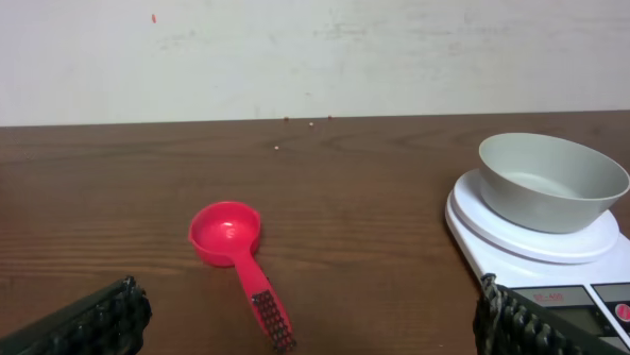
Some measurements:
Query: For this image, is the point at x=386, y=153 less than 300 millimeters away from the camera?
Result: no
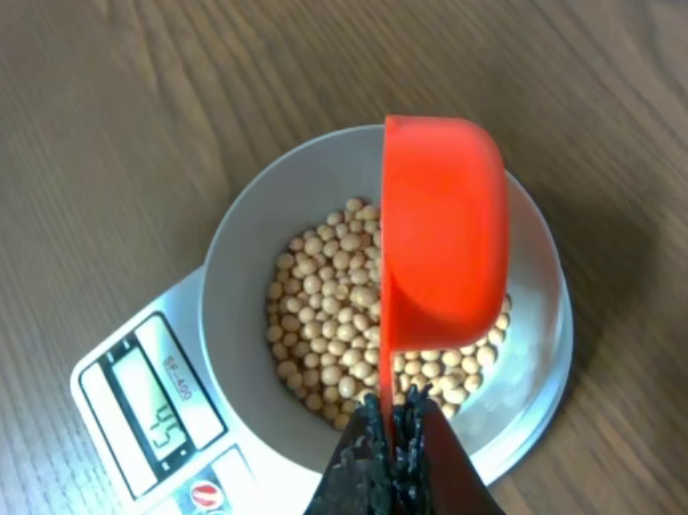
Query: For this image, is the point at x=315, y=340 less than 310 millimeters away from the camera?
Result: yes
